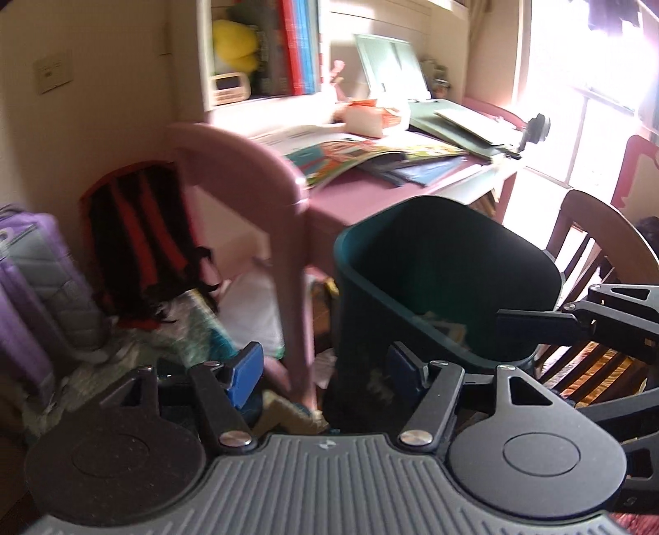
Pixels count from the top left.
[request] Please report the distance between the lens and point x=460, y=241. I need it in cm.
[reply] 39.5
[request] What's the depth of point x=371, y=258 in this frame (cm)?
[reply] 37.3
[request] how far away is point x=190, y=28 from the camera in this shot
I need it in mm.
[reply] 394
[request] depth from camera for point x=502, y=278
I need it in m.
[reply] 0.366
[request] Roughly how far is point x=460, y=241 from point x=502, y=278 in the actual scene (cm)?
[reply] 7.8
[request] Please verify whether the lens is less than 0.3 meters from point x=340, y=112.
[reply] no
